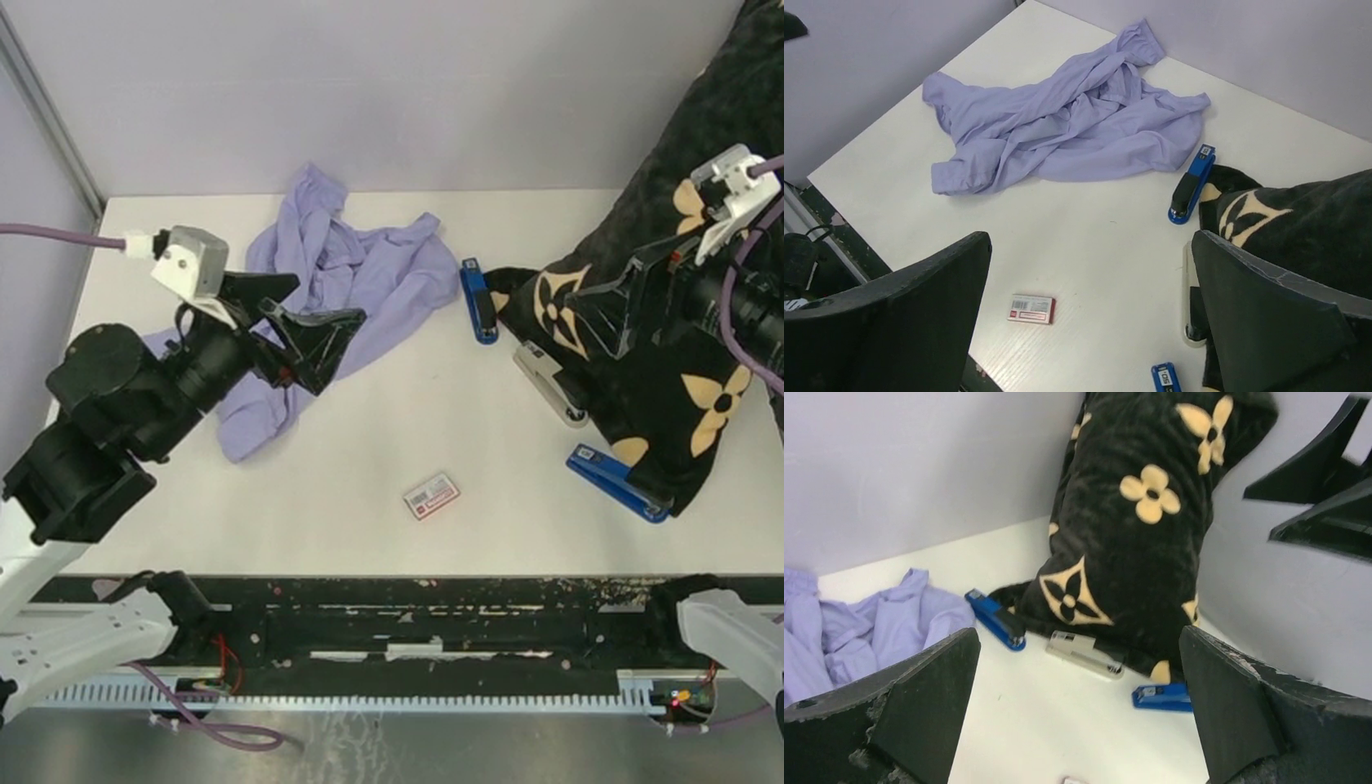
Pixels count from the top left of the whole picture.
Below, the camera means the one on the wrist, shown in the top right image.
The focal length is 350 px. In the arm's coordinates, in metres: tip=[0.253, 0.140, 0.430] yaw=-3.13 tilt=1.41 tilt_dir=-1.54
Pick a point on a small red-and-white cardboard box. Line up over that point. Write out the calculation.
Small red-and-white cardboard box: pixel (1032, 309)
Going straight down, the gripper lands at: (1128, 353)
Offset right in the picture ≈ -0.147 m
Offset up in the picture ≈ 0.066 m
Picture right, in the arm's axes = (cos(yaw), sin(yaw)) = (cos(-3.13), sin(-3.13)) = (-1.000, -0.012)
Picture up, in the arm's axes = (-sin(yaw), cos(yaw)) = (0.012, -1.000)
Move = offset right * picture right + offset up * picture up = -0.147 * (-1.000, -0.012) + 0.066 * (0.012, -1.000) = (0.148, -0.064) m
Goal = tip + move = (0.253, 0.140) + (0.148, -0.064) = (0.401, 0.076) m
Length of the move = sqrt(0.148^2 + (-0.064)^2) = 0.161 m
Lined up to begin with (within 0.02 m)? 0.161 >= 0.02, so no
